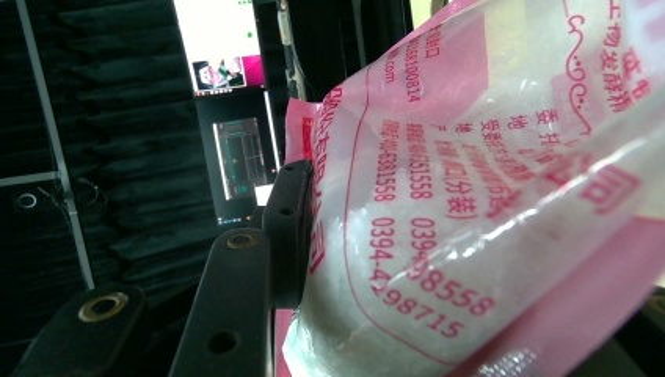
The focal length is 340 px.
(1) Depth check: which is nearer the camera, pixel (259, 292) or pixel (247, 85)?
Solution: pixel (259, 292)
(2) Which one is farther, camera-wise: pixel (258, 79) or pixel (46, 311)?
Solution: pixel (46, 311)
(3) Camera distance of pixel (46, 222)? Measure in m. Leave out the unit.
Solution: 2.56
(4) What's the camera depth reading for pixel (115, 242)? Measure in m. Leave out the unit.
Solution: 2.60
